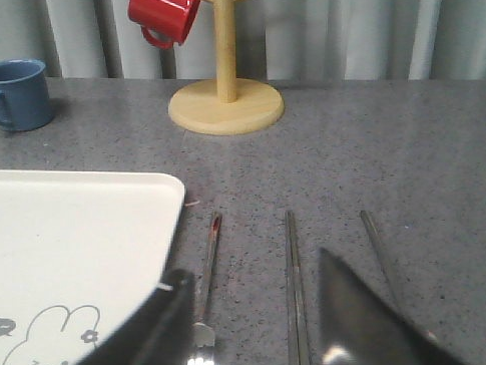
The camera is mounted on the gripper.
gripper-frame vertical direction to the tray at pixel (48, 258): Down.
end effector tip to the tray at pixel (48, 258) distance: 33.8 cm.
